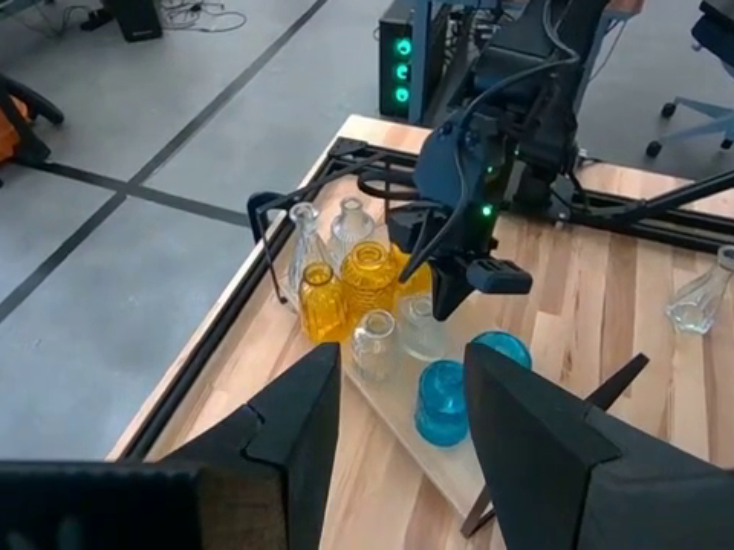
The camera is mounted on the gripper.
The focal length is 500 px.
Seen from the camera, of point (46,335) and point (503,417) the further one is point (46,335).
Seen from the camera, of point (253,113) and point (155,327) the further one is point (253,113).
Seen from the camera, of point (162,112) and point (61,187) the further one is point (162,112).
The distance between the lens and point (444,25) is 7.7 feet.
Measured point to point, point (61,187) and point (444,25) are 6.4 feet apart.
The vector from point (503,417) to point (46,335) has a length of 6.7 feet.
